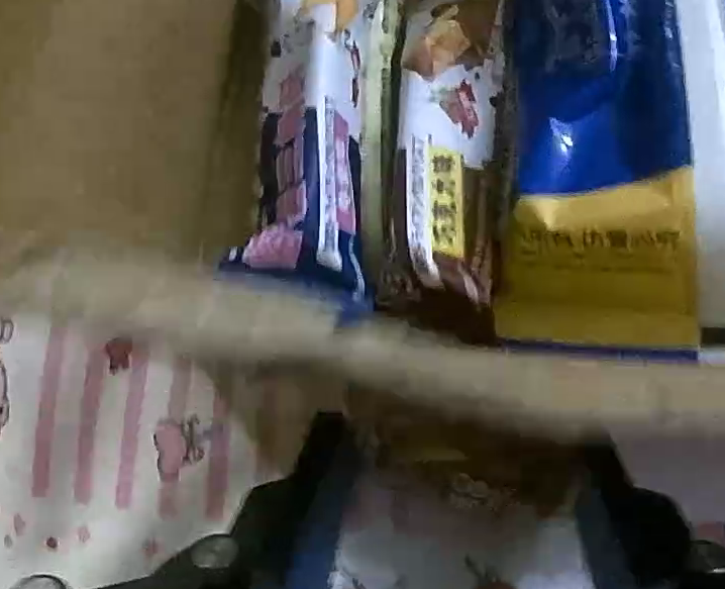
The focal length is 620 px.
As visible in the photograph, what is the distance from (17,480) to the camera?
11.4 centimetres

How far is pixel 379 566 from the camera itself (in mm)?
116

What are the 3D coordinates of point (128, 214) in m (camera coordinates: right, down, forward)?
(-0.035, -0.011, 0.086)

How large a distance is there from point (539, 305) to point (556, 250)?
1.3 cm

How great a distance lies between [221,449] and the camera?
0.12 meters

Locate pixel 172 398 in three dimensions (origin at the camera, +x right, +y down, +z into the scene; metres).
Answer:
(-0.040, 0.022, 0.125)

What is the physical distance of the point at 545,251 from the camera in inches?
4.00

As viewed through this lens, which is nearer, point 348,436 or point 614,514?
point 614,514

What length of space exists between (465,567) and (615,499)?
3.8cm

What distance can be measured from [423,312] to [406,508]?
0.132 ft

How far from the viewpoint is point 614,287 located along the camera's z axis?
99 mm

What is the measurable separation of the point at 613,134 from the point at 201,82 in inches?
3.00

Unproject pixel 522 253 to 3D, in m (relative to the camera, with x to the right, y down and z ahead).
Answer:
(0.028, -0.007, 0.105)

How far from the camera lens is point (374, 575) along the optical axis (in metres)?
0.12

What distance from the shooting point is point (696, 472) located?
125 mm

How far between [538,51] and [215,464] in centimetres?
10.3

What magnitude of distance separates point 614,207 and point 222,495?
9.1 centimetres

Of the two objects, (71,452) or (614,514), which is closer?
(614,514)

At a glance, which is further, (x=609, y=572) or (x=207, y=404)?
(x=207, y=404)

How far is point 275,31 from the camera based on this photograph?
0.391ft

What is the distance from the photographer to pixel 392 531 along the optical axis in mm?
119
